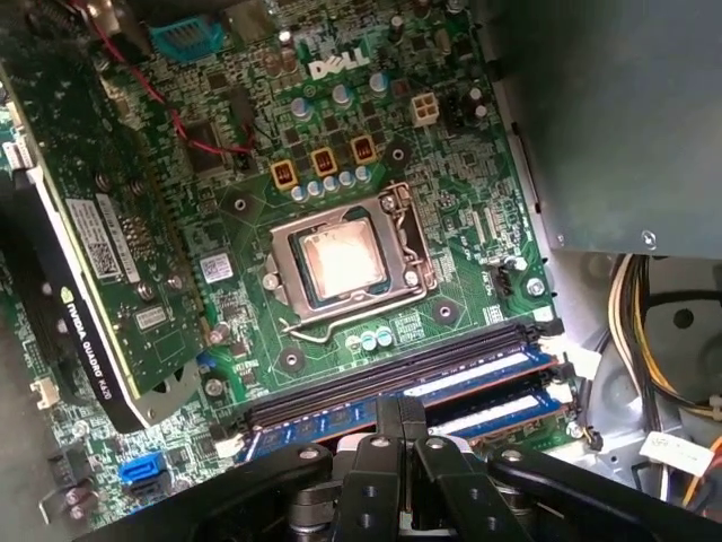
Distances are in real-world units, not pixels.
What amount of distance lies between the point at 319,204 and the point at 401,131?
0.049 meters

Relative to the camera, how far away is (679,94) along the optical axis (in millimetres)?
111

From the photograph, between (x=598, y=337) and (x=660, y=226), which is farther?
(x=598, y=337)

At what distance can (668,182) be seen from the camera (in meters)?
0.124

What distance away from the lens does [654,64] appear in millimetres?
116

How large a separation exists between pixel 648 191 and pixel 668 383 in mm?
138

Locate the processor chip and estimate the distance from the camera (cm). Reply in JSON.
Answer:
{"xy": [336, 258], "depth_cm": 20.0}

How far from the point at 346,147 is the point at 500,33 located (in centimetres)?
8.5

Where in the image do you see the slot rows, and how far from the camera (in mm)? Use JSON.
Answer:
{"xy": [451, 353], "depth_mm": 205}

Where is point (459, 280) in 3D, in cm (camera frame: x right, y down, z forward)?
(4.5, 0.2, 20.7)

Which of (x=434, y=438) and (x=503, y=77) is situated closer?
(x=434, y=438)

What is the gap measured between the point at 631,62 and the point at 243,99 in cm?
14.6

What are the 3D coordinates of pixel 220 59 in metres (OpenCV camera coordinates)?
(-0.063, -0.097, 0.198)

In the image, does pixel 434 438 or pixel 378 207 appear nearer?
pixel 434 438

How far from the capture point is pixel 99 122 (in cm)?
16.7

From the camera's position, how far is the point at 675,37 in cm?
10.7

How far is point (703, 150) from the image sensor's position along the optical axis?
10.9cm

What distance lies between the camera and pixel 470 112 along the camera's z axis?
7.84 inches

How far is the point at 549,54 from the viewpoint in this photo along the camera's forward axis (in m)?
0.164
